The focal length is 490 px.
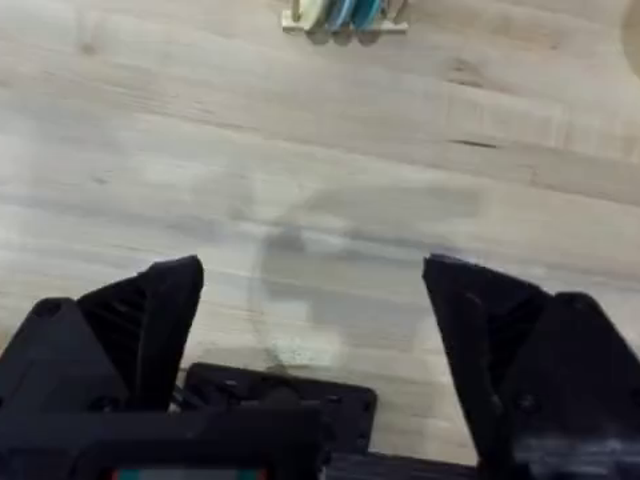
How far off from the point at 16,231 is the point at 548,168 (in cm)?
55.5

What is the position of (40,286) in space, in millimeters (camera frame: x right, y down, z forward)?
(-284, 47, 490)

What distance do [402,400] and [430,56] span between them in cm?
36.6

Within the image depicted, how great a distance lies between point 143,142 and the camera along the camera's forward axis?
48.8 cm

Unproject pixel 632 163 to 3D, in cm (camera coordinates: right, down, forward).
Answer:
(33.8, -8.3, 53.3)

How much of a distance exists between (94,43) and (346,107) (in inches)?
10.20

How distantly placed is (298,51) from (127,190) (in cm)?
22.4

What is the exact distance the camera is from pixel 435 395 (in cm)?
53.4

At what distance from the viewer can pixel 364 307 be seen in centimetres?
52.0

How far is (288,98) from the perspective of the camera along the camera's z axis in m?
0.497

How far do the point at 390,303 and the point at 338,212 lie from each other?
4.39 inches

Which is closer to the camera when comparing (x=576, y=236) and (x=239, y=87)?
(x=239, y=87)

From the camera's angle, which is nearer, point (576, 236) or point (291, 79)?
point (291, 79)

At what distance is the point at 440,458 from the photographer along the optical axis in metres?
0.539

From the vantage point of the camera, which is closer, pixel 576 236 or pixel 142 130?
pixel 142 130

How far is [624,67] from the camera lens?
1.718 feet

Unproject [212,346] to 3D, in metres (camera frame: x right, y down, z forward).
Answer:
(-0.112, 0.111, 0.510)

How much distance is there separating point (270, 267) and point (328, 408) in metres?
0.158

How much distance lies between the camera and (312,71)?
1.630 feet

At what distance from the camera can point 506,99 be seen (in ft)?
1.692

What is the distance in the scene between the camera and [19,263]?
487mm
